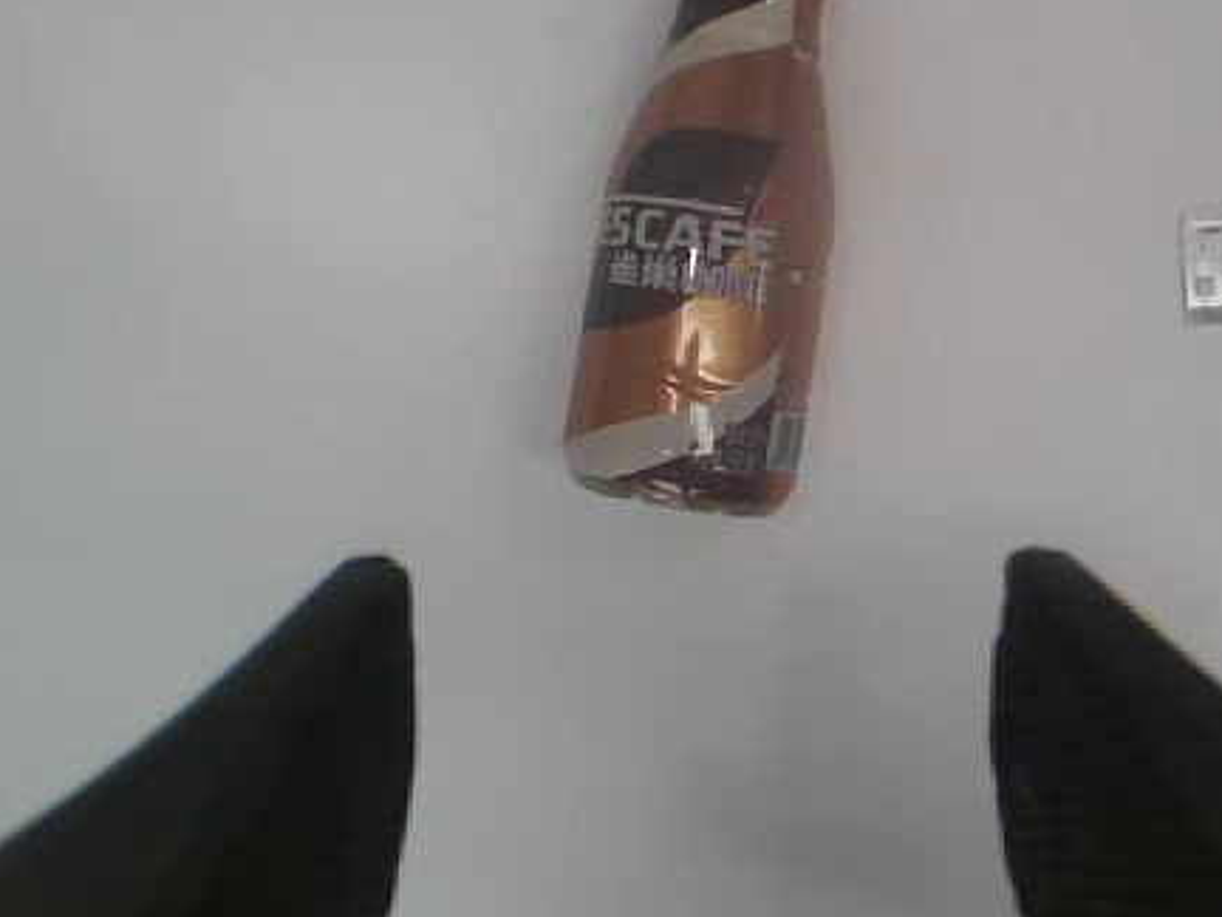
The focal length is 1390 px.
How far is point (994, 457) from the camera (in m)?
0.37
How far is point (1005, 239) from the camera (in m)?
0.37
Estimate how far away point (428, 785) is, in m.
0.36
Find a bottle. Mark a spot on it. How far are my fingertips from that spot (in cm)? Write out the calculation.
Where the fingertips would meet: at (703, 654), depth ~ 12.0 cm
Bottle: at (717, 208), depth ~ 31.2 cm
Ahead = object depth - fingertip depth = 31.2 - 12.0 = 19.2 cm
Right of the fingertips ~ 0.7 cm
Down from the fingertips ~ -5.0 cm
Distance = sqrt(ahead**2 + right**2 + down**2) = sqrt(19.2**2 + 0.7**2 + (-5.0)**2) = 19.9 cm
